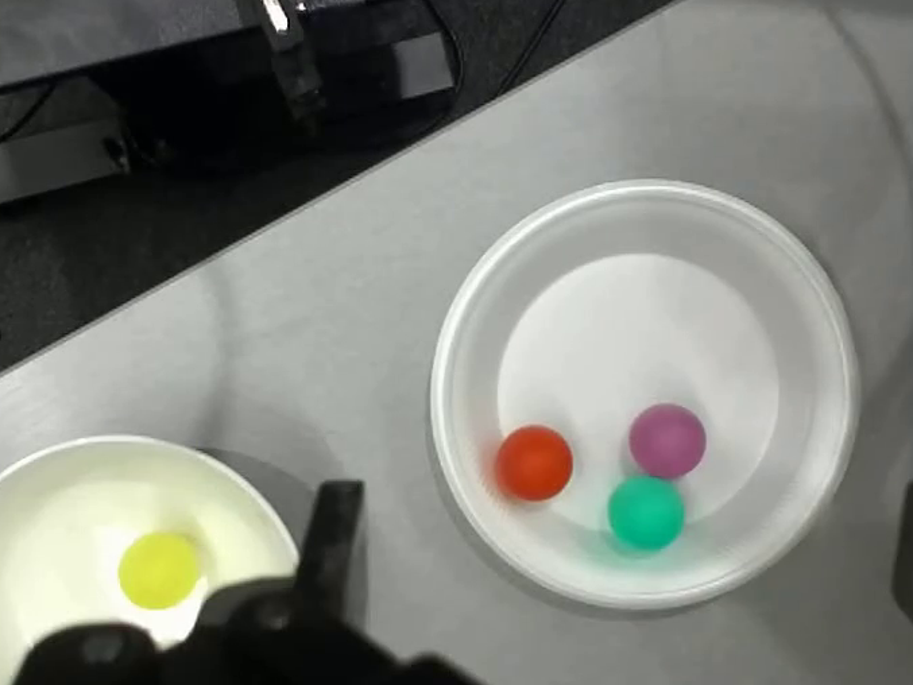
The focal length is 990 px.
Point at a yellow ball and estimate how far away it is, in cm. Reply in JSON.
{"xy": [161, 572], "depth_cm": 49.6}
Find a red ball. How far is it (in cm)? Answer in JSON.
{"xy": [534, 463], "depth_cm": 50.9}
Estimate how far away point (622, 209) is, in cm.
49.5
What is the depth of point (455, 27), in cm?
129.9
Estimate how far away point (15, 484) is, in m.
0.472
